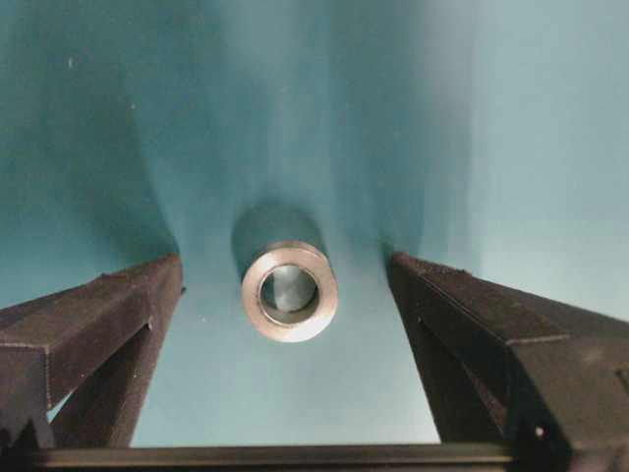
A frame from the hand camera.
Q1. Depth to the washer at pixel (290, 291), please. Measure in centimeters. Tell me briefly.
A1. About 17.2 centimeters.

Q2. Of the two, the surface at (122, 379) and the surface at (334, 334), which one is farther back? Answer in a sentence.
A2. It's the surface at (334, 334).

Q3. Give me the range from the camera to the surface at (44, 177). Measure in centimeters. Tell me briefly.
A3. About 16.7 centimeters.

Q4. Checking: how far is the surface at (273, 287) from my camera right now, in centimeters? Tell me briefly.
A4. 17.2 centimeters.

